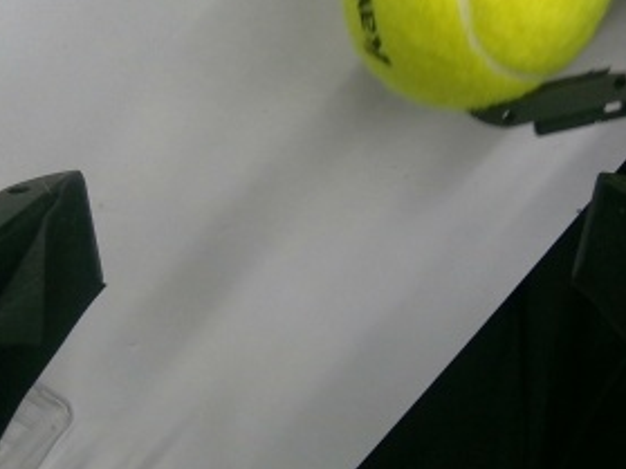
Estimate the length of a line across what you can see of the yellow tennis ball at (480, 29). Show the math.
Real size ≈ 6.0 cm
Edge pixels: (351, 29), (595, 29)
Apparent size = 595 - 351 = 244 px
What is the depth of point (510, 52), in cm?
11.4
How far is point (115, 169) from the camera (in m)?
0.189
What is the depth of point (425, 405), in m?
0.226
